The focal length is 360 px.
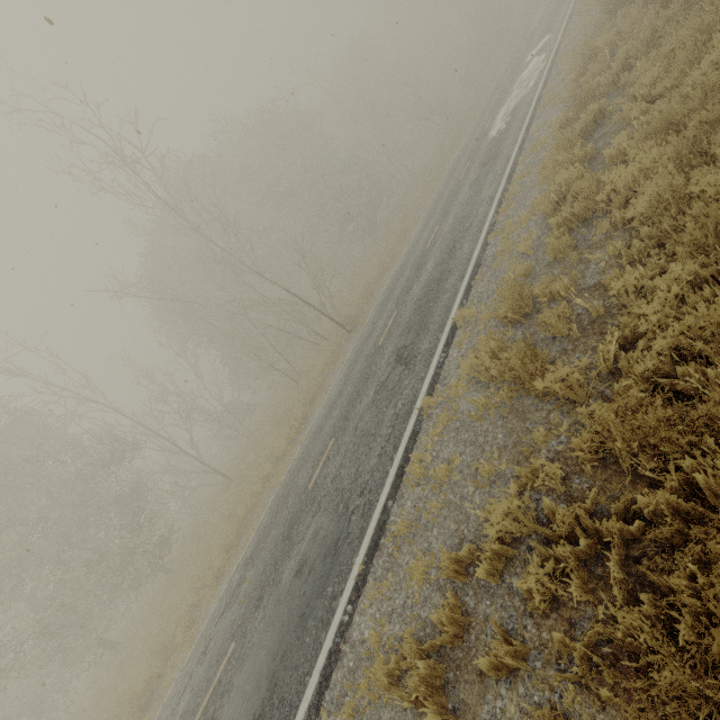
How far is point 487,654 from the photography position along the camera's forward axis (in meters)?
3.49

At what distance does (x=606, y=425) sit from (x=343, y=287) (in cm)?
2860

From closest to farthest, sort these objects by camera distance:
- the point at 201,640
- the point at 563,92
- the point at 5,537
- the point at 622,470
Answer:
the point at 622,470, the point at 201,640, the point at 563,92, the point at 5,537

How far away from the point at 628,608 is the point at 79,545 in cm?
2443

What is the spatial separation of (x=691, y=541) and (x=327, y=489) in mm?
6688

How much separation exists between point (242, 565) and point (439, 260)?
11240mm

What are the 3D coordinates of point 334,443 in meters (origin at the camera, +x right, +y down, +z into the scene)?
(-0.69, 2.30, 9.86)

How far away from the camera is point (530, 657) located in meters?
3.18

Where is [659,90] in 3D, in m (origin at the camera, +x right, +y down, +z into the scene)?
(5.56, -4.99, 6.67)

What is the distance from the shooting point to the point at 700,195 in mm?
4250

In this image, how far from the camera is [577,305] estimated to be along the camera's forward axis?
5348mm

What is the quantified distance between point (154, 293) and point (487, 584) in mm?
19528

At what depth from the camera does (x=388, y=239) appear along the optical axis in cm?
2530

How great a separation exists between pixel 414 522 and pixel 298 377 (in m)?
18.6

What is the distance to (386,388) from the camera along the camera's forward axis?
9133mm

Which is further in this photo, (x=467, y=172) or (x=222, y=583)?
(x=467, y=172)

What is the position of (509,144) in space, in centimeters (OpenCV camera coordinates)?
(551, -796, 1330)

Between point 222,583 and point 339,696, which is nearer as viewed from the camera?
point 339,696

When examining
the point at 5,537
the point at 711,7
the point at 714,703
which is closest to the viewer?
the point at 714,703

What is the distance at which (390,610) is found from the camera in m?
4.90

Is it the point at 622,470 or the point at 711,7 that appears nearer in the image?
the point at 622,470

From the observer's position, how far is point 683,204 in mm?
4523

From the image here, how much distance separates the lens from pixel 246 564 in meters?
10.3
